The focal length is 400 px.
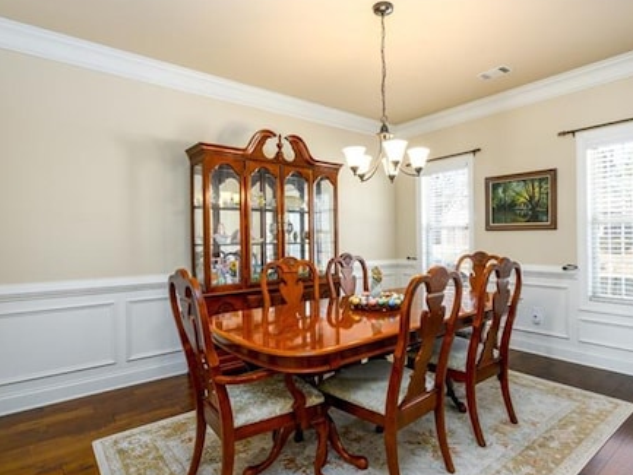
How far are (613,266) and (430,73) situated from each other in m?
2.40

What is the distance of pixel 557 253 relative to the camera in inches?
147

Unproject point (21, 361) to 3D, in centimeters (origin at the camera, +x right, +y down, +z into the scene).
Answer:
(-210, 89, 306)

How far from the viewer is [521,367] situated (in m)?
3.50

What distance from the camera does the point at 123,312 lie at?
11.3 feet

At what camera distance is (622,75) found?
130 inches

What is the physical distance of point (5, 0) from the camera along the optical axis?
107 inches

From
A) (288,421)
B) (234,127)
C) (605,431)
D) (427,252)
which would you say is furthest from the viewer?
(427,252)

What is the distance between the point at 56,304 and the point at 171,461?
5.39 ft

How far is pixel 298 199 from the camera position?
4.09 meters

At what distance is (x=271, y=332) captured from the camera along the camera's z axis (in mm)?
2052

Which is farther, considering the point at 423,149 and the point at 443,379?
the point at 423,149

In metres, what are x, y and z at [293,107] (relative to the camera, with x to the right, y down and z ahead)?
(-0.24, -1.42, 4.46)

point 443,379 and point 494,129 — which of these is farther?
point 494,129

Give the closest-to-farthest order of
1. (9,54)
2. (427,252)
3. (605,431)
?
(605,431) < (9,54) < (427,252)

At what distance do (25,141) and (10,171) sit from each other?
25 cm

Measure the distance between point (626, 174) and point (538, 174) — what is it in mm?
732

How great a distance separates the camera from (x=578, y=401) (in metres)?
2.76

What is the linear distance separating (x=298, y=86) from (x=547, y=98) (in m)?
2.46

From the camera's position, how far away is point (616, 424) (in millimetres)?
2417

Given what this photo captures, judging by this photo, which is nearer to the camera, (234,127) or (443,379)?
(443,379)

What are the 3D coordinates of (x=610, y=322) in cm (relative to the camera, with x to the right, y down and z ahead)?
(263, 76, 338)

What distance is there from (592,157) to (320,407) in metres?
3.34
